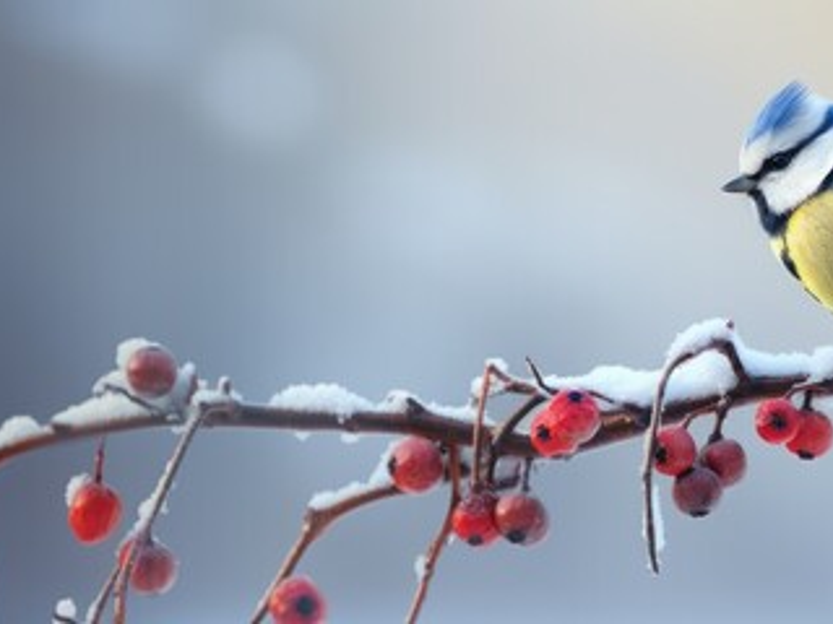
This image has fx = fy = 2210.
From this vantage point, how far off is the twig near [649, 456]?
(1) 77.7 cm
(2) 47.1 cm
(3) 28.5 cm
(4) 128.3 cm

2

